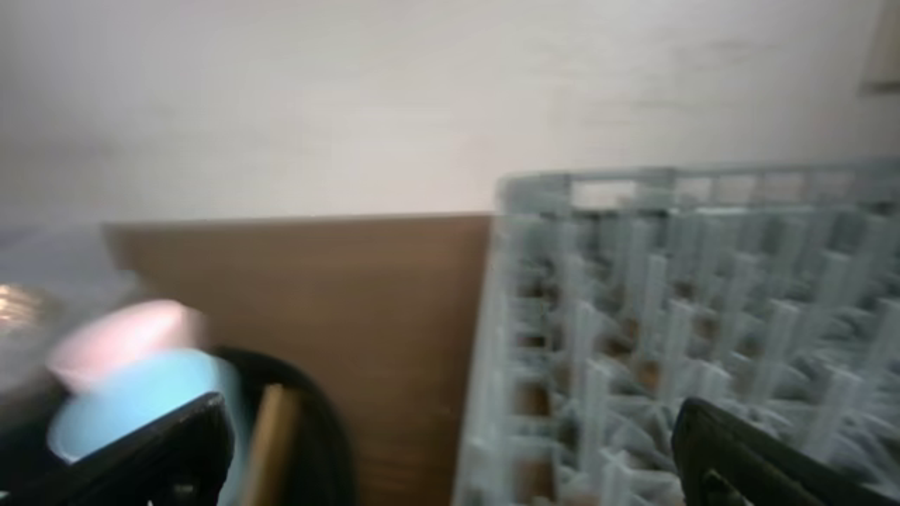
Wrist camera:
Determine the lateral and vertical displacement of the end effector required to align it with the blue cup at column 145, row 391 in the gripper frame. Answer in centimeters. 17.5 cm left and 11.2 cm down
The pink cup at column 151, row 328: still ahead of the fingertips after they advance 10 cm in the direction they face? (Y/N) Y
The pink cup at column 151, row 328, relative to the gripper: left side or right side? left
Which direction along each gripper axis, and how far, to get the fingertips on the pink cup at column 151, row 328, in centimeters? 20.9 cm left, 11.1 cm down and 19.5 cm forward
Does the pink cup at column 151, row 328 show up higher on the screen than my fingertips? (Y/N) Y
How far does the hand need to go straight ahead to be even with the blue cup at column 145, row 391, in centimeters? 13.2 cm
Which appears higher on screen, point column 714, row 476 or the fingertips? the fingertips
